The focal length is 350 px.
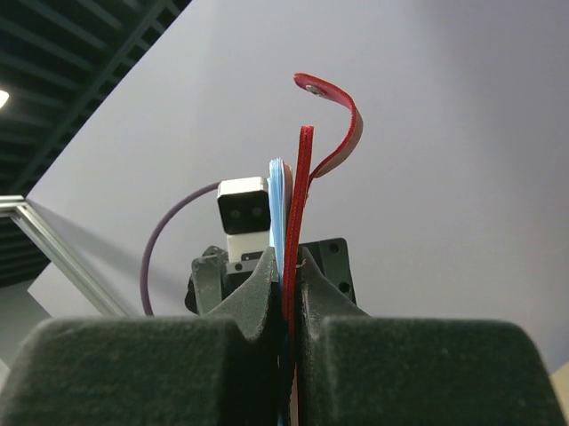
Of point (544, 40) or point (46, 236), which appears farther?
point (46, 236)

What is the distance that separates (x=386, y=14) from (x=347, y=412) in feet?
2.25

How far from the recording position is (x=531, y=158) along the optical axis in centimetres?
58.4

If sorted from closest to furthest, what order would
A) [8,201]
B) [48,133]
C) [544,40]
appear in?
[544,40] < [8,201] < [48,133]

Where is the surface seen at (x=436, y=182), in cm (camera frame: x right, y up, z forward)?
(25.8, 6.2, 61.2)

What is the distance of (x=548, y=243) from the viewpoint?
589mm

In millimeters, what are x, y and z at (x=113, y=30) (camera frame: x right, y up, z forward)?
(-1136, 1203, 2213)

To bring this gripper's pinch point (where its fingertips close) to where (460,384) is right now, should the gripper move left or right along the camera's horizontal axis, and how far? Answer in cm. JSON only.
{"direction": "right", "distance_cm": 1.6}

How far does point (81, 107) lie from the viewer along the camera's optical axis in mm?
2434

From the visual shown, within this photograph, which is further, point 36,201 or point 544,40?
point 36,201

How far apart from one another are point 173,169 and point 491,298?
2.070ft

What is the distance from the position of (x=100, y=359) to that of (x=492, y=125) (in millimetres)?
686

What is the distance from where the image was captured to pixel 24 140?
235.7cm

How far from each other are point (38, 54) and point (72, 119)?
0.50 m

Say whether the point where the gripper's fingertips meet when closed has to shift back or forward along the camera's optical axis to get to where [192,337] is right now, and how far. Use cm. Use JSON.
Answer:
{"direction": "back", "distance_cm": 11.6}

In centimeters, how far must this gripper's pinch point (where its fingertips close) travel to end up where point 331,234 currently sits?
51.0

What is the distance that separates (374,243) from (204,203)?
1.090ft

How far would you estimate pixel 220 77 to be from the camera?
2.099ft

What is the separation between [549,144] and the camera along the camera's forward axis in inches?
22.76

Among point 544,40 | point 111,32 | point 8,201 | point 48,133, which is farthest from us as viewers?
point 48,133

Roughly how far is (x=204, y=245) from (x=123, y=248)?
0.584 ft

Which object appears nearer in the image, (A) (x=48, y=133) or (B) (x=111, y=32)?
(B) (x=111, y=32)

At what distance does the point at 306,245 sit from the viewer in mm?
281

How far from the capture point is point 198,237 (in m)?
0.69

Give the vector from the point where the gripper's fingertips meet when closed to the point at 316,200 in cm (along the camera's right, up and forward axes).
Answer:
(5.0, 4.8, 49.9)

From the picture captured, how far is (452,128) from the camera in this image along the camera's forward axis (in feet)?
1.97

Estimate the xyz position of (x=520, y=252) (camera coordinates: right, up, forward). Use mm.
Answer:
(399, -60, 598)
